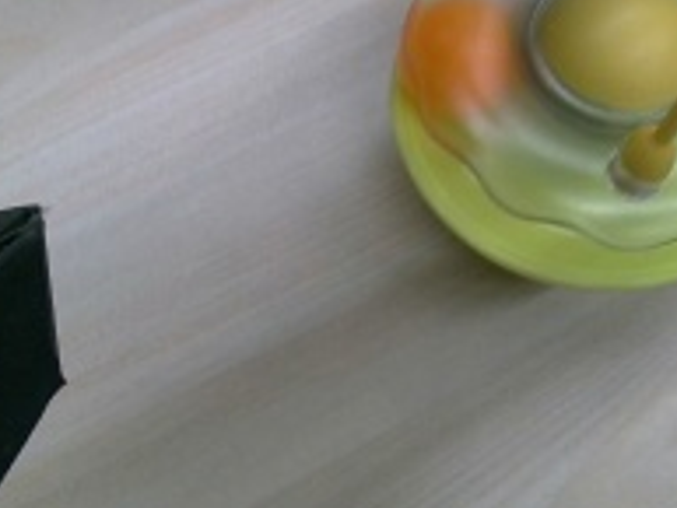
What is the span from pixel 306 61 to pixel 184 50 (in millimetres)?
33

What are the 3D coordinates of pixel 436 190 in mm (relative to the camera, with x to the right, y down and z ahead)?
(20, -13, 153)

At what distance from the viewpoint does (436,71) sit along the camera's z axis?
148 mm

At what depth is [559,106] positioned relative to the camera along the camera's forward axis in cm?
14.2

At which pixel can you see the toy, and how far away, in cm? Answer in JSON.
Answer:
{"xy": [601, 89], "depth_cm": 13.9}

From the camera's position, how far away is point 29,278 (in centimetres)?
8.3

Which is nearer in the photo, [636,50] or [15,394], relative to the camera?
[15,394]

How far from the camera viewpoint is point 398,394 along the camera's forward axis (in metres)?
0.19

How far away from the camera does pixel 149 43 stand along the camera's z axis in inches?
8.01

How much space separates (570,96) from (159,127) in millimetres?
107

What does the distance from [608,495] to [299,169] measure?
0.11 metres

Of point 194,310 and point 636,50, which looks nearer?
point 636,50

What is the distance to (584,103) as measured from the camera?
14.0 cm

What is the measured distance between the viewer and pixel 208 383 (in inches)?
7.28

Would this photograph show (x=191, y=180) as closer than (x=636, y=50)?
No

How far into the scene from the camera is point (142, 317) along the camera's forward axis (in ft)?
0.61

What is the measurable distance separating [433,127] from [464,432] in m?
0.08

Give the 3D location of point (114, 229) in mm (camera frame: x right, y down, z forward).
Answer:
(-56, -6, 192)
